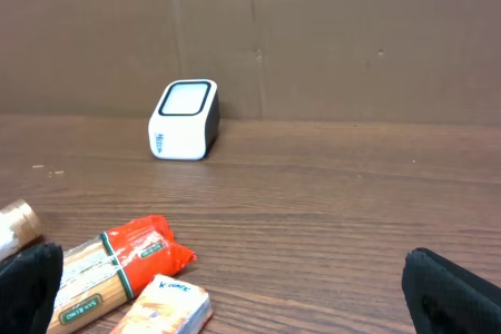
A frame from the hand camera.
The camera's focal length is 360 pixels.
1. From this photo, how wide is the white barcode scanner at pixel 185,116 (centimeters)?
10.6 cm
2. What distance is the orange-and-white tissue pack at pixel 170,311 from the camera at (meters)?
0.270 m
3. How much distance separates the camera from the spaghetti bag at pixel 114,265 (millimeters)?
313 mm
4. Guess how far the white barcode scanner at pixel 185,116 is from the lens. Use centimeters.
53.8 cm
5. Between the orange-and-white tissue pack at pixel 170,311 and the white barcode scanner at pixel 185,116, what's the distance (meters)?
0.312 m
